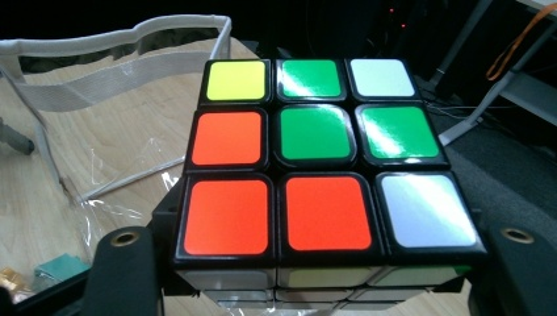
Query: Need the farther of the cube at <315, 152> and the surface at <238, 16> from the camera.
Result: The surface at <238, 16>
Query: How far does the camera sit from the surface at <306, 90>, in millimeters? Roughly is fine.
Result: 85 mm
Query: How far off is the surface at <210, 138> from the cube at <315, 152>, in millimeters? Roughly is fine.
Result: 28 mm
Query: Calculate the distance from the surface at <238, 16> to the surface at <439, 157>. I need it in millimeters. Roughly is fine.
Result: 1665 mm
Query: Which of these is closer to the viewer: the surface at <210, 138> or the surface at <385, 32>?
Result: The surface at <210, 138>
